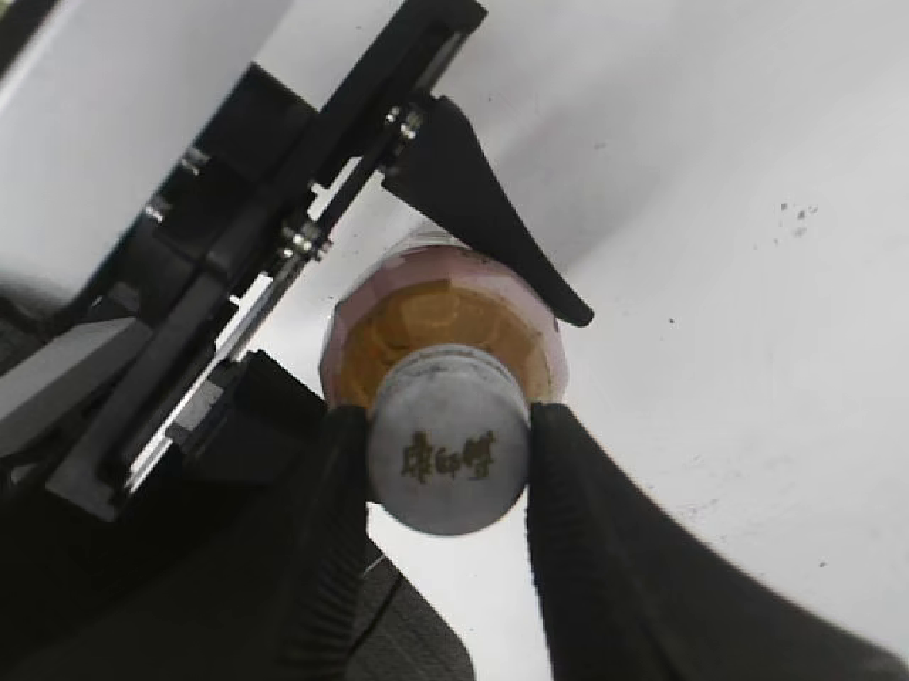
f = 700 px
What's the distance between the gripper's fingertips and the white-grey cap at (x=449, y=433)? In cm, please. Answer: 0.5
